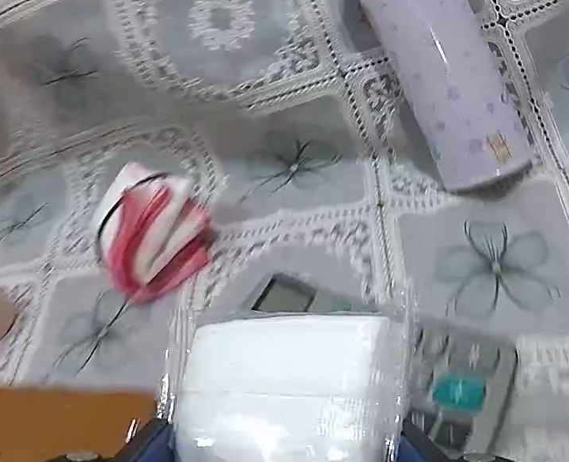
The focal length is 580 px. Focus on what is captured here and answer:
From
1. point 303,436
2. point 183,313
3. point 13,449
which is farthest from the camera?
point 183,313

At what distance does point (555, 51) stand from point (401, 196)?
0.14 m

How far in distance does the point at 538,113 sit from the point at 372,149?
4.74 inches

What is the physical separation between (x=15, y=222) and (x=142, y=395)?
0.27 meters

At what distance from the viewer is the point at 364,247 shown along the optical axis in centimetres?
36.2

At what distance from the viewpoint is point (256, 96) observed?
0.40 m

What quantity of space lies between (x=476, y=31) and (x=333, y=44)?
3.99 inches

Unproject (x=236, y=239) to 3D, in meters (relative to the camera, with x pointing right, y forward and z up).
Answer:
(-0.033, 0.405, -0.005)

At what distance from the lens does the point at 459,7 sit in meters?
0.33

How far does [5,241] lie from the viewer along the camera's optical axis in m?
0.47

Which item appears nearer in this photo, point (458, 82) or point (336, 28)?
point (458, 82)

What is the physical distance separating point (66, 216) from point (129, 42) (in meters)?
0.16

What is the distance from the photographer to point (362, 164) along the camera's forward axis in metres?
0.42

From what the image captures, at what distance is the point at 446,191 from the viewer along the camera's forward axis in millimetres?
378

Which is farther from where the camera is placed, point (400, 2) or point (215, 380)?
point (400, 2)

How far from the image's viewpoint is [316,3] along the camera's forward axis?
0.39 m

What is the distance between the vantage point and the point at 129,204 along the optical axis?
0.37 meters

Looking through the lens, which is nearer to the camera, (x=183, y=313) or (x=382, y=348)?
(x=382, y=348)

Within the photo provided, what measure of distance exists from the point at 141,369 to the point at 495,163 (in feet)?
0.81

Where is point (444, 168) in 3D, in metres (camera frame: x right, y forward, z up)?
(0.100, 0.367, 0.040)

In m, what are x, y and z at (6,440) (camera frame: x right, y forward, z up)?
(-0.161, 0.303, -0.118)

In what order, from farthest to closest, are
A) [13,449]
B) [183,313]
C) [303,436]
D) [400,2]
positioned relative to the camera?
[183,313] > [400,2] > [13,449] > [303,436]

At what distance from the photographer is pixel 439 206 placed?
1.215ft
